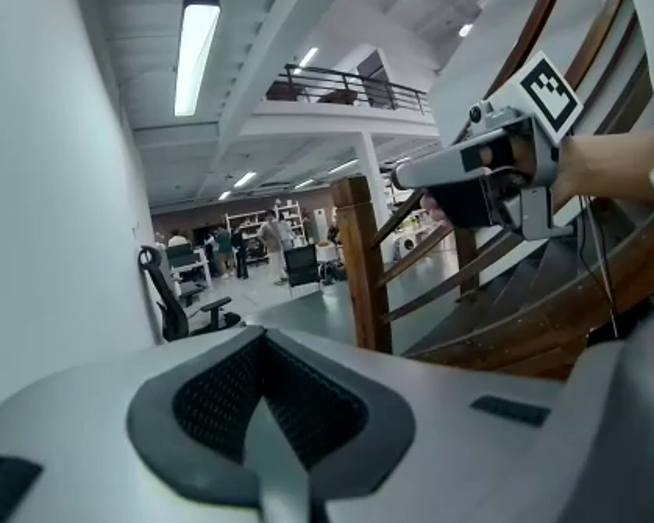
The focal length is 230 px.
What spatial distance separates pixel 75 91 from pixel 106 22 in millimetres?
877

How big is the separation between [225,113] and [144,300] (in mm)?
2271

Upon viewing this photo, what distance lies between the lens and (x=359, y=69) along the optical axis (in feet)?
14.50

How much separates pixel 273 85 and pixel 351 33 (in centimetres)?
218.5

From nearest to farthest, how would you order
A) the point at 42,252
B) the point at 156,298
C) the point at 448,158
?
the point at 448,158, the point at 42,252, the point at 156,298

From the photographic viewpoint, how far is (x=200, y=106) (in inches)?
79.92

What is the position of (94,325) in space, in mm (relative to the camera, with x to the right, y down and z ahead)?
(-709, 248, 523)

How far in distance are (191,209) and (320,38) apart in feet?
16.02

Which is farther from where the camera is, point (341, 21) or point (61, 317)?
point (341, 21)

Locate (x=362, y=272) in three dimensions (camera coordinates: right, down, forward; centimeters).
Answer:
(20.1, 6.2, 136.5)

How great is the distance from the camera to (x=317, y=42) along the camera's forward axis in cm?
332.5

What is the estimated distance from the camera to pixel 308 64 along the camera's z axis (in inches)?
146.48

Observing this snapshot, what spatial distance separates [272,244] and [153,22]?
14.701 feet

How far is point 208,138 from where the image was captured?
2.55m

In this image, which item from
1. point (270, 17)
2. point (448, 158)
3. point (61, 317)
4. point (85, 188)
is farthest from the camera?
point (270, 17)

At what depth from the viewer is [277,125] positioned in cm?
294.9

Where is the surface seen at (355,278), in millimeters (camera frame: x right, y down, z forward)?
(164, 101, 1423)

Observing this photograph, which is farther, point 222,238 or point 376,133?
point 222,238

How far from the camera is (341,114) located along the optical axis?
3.56 metres

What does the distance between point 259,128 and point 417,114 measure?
4056 mm

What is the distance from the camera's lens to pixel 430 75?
5357mm

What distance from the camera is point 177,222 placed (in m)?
4.99

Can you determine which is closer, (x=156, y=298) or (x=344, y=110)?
(x=156, y=298)
